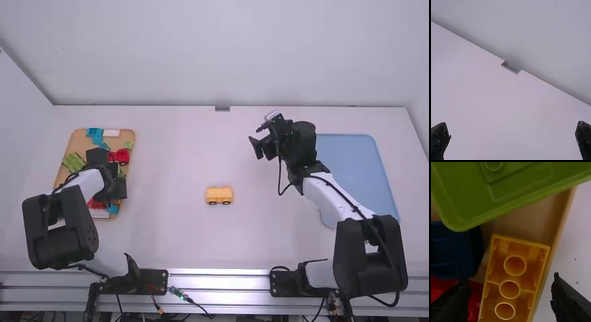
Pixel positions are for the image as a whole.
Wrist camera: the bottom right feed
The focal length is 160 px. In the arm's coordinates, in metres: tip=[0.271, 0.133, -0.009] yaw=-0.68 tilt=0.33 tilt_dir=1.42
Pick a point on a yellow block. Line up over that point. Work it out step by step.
Yellow block: pixel (515, 283)
Where the gripper would land: (509, 286)
Offset right in the image ~ 0.003 m
Offset up in the image ~ 0.004 m
Image right, in the arm's axes = (cos(yaw), sin(yaw)) = (cos(-0.68), sin(-0.68)) = (0.778, -0.629)
Image up, in the arm's axes = (-sin(yaw), cos(yaw)) = (0.629, 0.778)
Move = offset right * image right + offset up * image up = 0.003 * (0.778, -0.629) + 0.004 * (0.629, 0.778) = (0.005, 0.001) m
Target = tip + move = (0.271, 0.133) + (0.005, 0.001) = (0.276, 0.134) m
Length of the move = sqrt(0.005**2 + 0.001**2) = 0.005 m
Lined up to begin with (within 0.02 m)? 0.005 < 0.02, so yes
